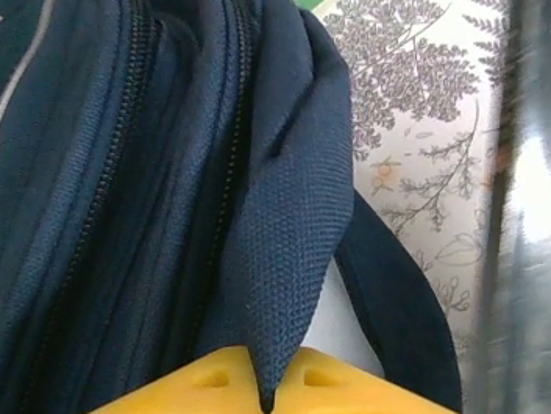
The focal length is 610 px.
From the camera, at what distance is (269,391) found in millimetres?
78

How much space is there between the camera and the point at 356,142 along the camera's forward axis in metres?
0.353

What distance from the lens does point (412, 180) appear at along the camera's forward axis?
347 mm

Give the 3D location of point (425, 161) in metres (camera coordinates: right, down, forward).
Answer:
(0.086, -0.026, 0.351)

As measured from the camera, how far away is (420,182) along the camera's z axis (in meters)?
0.347

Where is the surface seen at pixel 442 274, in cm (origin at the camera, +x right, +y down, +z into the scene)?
(8.9, 3.5, 33.0)

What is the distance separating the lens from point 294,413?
2.86 inches

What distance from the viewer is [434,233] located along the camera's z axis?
1.107 ft

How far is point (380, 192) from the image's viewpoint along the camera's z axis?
1.128 ft

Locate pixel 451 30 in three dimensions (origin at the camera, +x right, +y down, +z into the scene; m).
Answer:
(0.112, -0.112, 0.380)

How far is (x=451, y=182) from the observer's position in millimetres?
347

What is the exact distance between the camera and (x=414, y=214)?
0.340 metres
